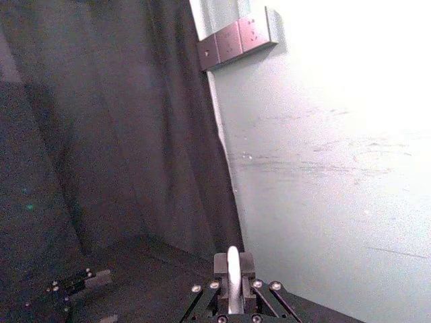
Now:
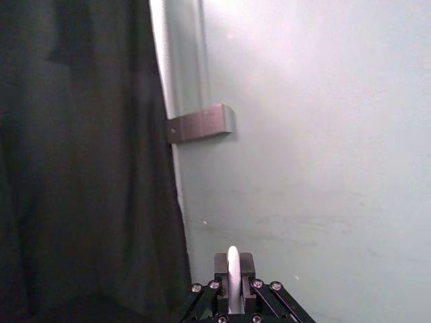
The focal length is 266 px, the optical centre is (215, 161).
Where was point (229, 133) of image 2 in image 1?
[275, 44]
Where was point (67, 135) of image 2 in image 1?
[90, 68]
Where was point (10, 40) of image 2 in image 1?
out of view
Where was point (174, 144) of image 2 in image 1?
[208, 71]
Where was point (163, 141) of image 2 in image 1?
[196, 69]
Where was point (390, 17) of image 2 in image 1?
out of view
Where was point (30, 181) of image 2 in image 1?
[59, 121]
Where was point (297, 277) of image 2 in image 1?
[366, 211]
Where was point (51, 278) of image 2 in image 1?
[97, 220]
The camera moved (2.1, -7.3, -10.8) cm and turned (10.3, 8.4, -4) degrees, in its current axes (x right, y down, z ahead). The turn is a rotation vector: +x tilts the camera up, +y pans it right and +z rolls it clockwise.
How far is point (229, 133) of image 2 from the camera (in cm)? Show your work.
In image 1: (275, 44)
Lens distortion: small
With the camera's turn undone = (275, 44) rotated by (-10.3, -8.4, 4) degrees = (238, 102)
Disparity in y = 102 - 133 = -31 px
Pixels from centre = 102 - 161 = -59 px
Depth = (focal length · move down - pixels from centre · move ahead) / disparity = (266 · (-7.3) - (-59) · (-10.8)) / (-31) = (-1941.8 - 637.2) / (-31) = -2579 / (-31) = 83.2 cm
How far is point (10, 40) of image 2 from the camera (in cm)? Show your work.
In image 1: out of view, so can't triangulate
Depth by eye ≈ 73.2 cm
